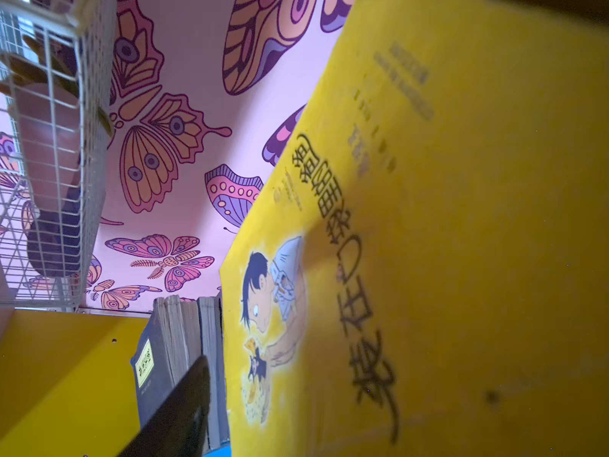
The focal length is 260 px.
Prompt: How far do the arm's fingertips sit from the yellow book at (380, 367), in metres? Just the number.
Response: 0.038

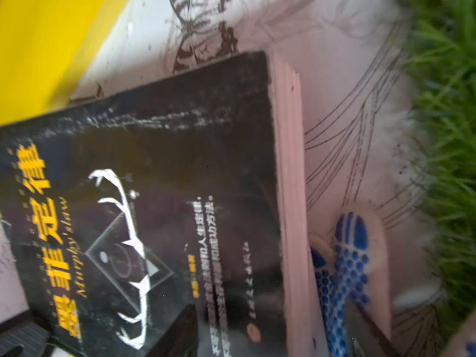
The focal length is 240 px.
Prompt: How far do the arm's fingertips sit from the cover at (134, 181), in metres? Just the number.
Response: 0.079

